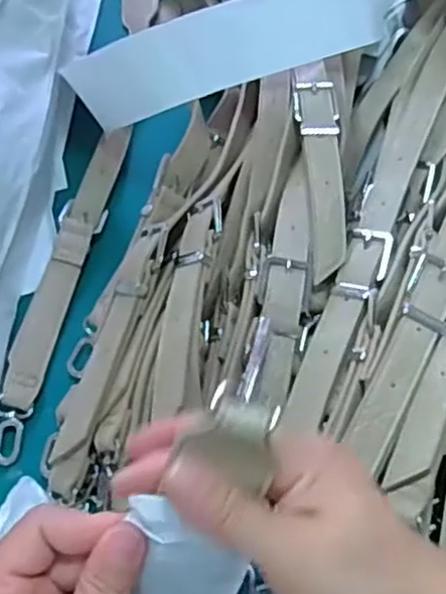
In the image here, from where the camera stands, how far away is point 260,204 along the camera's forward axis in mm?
493

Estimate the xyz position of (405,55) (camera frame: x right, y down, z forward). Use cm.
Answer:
(15.6, -20.6, 58.5)

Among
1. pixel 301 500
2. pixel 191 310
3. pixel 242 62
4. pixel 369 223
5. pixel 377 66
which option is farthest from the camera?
pixel 377 66

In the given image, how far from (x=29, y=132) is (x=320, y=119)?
0.228 metres

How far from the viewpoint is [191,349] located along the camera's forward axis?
1.400 ft

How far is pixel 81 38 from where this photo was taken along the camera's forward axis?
0.695m

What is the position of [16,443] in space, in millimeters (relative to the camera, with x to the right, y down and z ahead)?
(-136, 96, 477)

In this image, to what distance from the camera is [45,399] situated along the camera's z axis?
0.494m

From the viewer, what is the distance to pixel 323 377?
1.432 ft

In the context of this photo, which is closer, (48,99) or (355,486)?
(355,486)

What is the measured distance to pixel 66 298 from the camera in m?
0.529

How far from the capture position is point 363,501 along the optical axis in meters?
0.268

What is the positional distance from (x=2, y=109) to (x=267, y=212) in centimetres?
22.2

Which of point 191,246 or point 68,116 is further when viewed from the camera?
point 68,116

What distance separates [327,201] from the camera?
47.8cm

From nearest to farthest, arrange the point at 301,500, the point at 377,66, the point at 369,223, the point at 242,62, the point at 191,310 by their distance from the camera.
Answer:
1. the point at 301,500
2. the point at 191,310
3. the point at 369,223
4. the point at 242,62
5. the point at 377,66

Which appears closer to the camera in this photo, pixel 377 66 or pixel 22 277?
pixel 22 277

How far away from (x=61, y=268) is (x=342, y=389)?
0.770ft

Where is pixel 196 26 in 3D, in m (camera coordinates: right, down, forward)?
(-0.020, -0.204, 0.519)

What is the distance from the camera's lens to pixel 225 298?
1.545 ft

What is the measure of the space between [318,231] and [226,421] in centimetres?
24.2

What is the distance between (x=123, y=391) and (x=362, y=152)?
270 millimetres

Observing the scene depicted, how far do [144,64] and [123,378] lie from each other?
0.248m
